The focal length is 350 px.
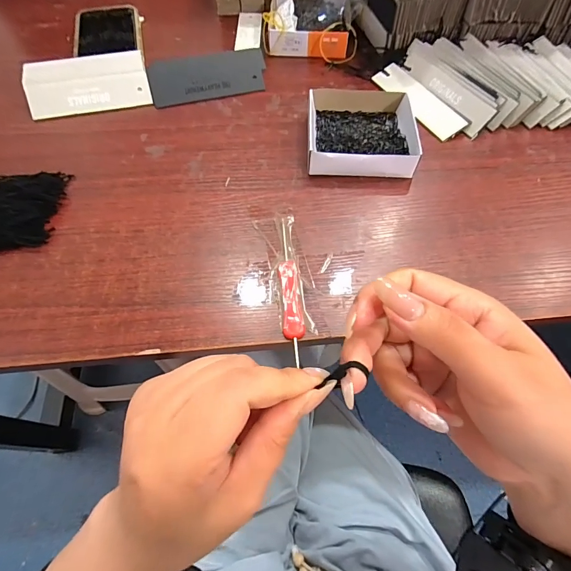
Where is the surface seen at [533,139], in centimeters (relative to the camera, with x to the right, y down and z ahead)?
(26.4, -15.5, 36.7)

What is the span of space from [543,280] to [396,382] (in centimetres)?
21.9

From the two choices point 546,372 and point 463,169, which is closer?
point 546,372

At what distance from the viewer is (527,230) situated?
309mm

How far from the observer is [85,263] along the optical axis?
0.295 m

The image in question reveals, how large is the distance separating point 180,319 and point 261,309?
6.3 cm

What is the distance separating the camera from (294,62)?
43.8 cm

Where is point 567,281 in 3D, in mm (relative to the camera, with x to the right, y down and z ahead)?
(233, -4, 284)

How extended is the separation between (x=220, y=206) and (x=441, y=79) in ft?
0.940

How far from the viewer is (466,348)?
126 millimetres

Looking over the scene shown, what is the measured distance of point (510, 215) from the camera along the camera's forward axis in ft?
1.048

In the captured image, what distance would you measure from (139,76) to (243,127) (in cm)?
13.3

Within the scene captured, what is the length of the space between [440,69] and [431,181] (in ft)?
0.492

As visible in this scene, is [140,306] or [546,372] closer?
[546,372]

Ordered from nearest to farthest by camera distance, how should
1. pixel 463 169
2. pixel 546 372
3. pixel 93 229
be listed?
pixel 546 372 < pixel 93 229 < pixel 463 169

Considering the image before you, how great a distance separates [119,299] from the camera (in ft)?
0.918

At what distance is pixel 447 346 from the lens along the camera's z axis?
0.421ft

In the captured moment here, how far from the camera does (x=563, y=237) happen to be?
0.998 feet

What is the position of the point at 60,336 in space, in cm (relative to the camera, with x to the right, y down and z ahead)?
(-17.0, 3.8, 26.6)

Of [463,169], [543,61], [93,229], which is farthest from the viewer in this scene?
[543,61]

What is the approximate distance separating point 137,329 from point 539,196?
0.380 metres

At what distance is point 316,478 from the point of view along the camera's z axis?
14.53 inches

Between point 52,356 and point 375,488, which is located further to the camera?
point 375,488
